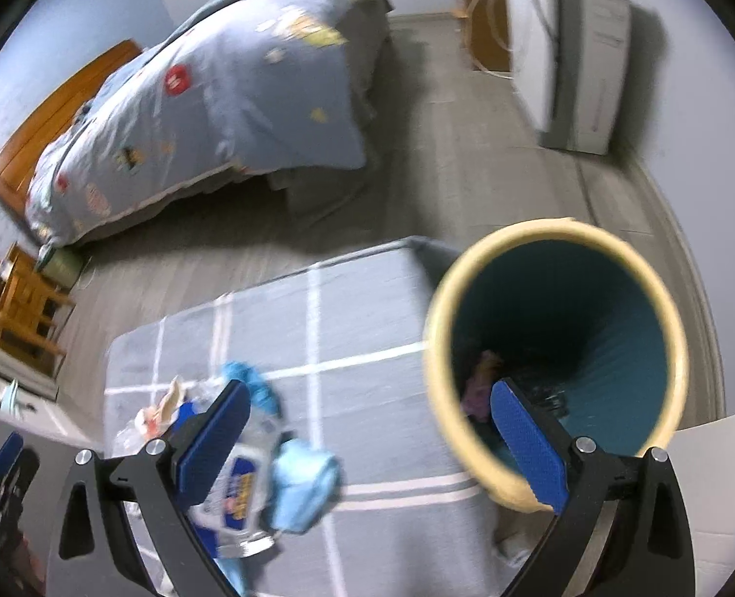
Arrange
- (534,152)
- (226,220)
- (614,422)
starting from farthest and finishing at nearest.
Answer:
(226,220) > (534,152) > (614,422)

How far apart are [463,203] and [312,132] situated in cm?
36.2

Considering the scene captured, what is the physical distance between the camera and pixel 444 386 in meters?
0.208

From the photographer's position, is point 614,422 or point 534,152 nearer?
point 614,422

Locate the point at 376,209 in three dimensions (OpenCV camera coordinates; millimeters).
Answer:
(21, -207, 676)

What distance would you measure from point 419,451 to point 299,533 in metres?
0.139

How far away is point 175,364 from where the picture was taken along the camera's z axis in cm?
32.6

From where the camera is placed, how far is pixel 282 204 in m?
0.771

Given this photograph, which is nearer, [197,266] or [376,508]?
[376,508]

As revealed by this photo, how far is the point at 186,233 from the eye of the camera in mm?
847

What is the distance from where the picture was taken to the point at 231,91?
0.404 metres

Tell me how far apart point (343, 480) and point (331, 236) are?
1.772 ft

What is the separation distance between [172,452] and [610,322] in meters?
0.401

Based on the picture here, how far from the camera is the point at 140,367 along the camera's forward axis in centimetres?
34.0

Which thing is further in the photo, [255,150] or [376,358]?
[255,150]

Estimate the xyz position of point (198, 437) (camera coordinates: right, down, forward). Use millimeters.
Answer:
(-49, 40, 69)

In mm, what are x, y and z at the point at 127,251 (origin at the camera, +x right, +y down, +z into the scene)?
(-995, -197, 939)

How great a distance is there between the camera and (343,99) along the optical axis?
41.4 cm

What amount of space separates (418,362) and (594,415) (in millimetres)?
272

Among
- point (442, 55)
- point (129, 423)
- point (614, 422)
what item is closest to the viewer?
point (614, 422)

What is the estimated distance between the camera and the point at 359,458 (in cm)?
22.9

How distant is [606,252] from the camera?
0.227 metres

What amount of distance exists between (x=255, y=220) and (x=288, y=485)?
718 mm
